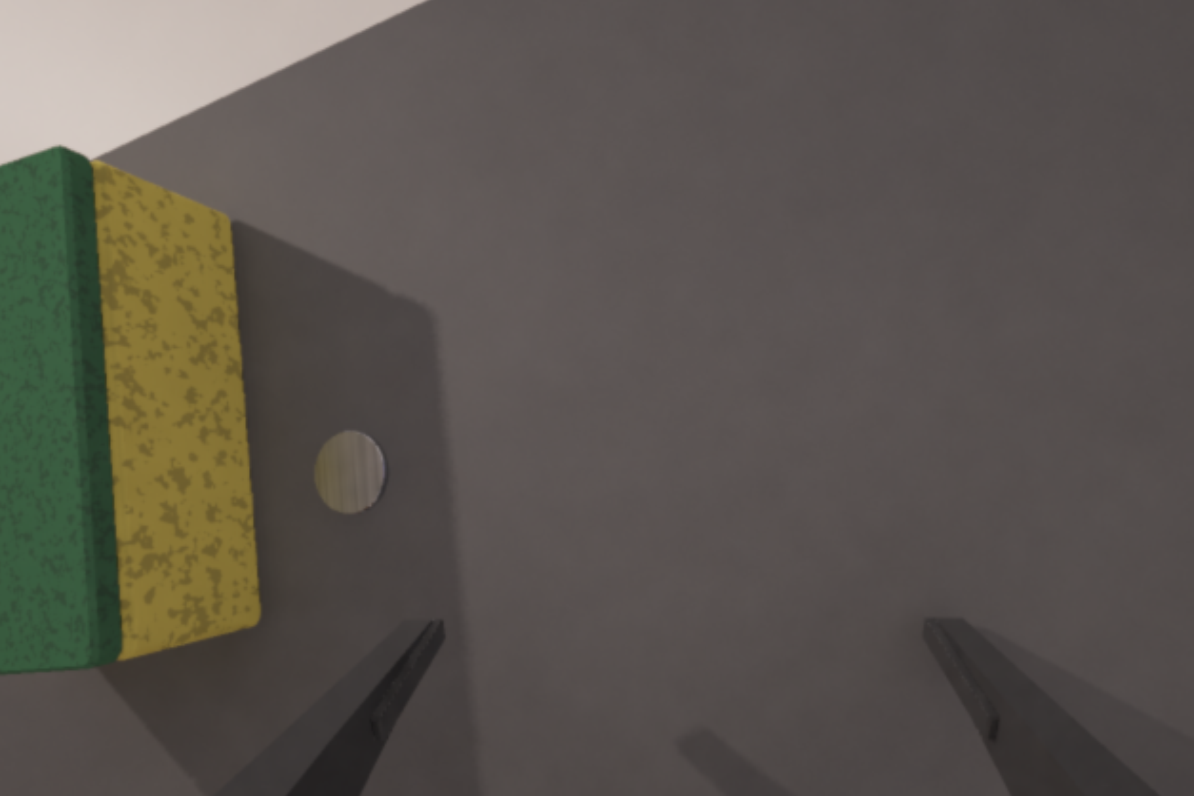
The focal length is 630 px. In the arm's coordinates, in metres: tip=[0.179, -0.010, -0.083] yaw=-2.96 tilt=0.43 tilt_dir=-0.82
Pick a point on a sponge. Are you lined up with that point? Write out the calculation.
Sponge: at (54, 423)
Spot straight below the gripper: (698, 612)
Gap right in the picture ≈ -0.129 m
Gap up in the picture ≈ 0.041 m
Picture right, in the arm's axes = (cos(yaw), sin(yaw)) = (cos(-2.96), sin(-2.96)) = (-0.984, -0.181)
Picture up, in the arm's axes = (-sin(yaw), cos(yaw)) = (0.181, -0.984)
Move = gap right × picture right + gap up × picture up = -0.129 × (-0.984, -0.181) + 0.041 × (0.181, -0.984) = (0.134, -0.017) m
Target = tip + move = (0.179, -0.010) + (0.134, -0.017) = (0.313, -0.027) m
Distance to move = √(0.134² + (-0.017)²) = 0.135 m
Lined up (within 0.02 m)? 0.135 ≥ 0.02, so no
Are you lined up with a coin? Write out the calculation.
Coin: at (351, 473)
Spot straight below the gripper: (698, 612)
Gap right in the picture ≈ -0.088 m
Gap up in the picture ≈ 0.030 m
Picture right, in the arm's axes = (cos(yaw), sin(yaw)) = (cos(-2.96), sin(-2.96)) = (-0.984, -0.181)
Picture up, in the arm's axes = (-sin(yaw), cos(yaw)) = (0.181, -0.984)
Move = gap right × picture right + gap up × picture up = -0.088 × (-0.984, -0.181) + 0.030 × (0.181, -0.984) = (0.092, -0.014) m
Target = tip + move = (0.179, -0.010) + (0.092, -0.014) = (0.271, -0.024) m
Distance to move = √(0.092² + (-0.014)²) = 0.093 m
Lined up (within 0.02 m)? 0.093 ≥ 0.02, so no
